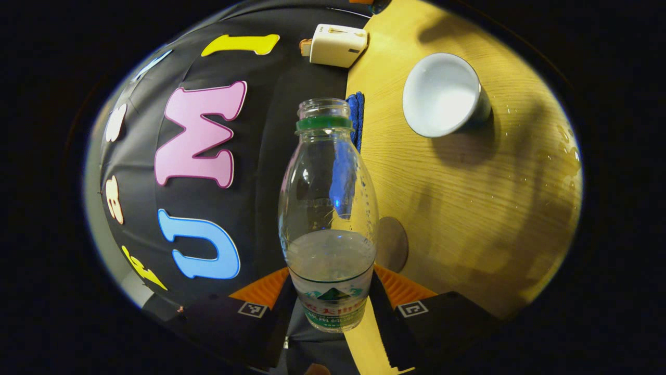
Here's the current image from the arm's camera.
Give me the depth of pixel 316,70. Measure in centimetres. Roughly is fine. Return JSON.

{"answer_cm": 35}

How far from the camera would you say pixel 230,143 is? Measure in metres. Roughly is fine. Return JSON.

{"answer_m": 0.38}

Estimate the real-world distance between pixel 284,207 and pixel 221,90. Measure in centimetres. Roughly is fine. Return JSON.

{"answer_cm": 50}

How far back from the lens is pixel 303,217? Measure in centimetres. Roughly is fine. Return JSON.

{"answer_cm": 8}

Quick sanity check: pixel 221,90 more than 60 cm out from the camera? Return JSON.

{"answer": false}

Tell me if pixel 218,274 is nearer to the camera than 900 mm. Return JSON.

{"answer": true}

